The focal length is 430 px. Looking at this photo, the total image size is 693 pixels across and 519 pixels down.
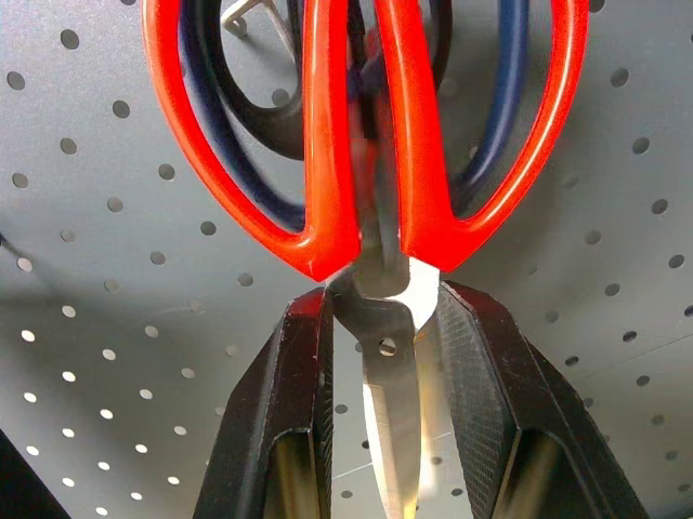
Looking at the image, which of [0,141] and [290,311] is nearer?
[290,311]

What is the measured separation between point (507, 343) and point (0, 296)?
8.35 inches

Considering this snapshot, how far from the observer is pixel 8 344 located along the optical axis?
197 millimetres

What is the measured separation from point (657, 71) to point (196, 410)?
0.233 m

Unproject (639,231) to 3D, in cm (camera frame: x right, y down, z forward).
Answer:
(11.4, -1.1, 16.3)

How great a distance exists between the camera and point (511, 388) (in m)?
0.066

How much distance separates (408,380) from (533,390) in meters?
0.047

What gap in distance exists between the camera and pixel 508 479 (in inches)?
2.56

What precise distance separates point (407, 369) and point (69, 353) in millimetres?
170

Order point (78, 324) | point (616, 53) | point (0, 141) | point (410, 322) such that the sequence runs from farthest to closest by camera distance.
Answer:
point (78, 324), point (0, 141), point (616, 53), point (410, 322)

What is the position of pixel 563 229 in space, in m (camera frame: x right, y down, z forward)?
(0.084, -0.012, 0.163)

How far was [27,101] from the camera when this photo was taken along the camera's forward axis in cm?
15.2

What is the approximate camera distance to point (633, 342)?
7.26 inches

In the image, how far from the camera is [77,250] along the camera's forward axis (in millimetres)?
174

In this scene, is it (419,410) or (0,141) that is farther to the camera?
(0,141)

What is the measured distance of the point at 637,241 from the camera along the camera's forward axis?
165mm

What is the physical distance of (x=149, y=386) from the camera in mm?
202

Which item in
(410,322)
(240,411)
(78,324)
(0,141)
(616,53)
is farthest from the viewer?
(78,324)

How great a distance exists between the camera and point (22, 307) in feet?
0.615

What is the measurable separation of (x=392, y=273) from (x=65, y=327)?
16.7cm

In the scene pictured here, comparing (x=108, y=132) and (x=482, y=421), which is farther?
(x=108, y=132)

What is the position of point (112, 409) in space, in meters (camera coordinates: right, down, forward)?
(-0.116, 0.074, 0.210)
